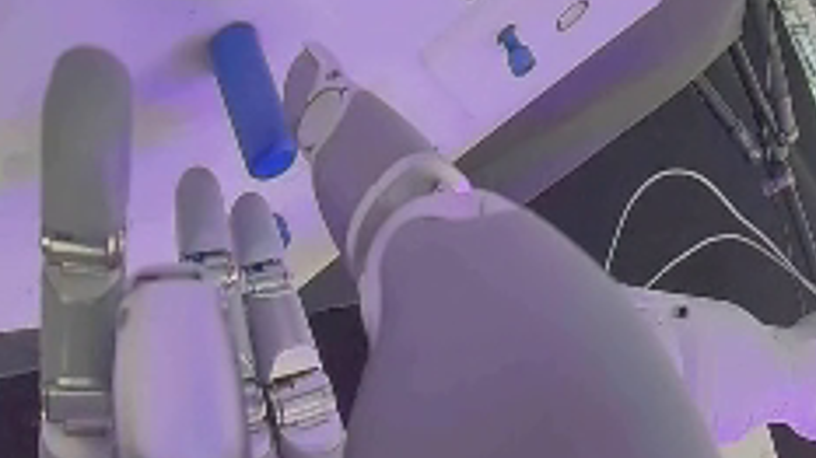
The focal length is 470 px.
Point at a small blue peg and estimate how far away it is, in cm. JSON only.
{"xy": [253, 99], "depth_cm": 12.6}
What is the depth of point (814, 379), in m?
0.36
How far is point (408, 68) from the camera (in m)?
0.22
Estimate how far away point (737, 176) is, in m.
0.65
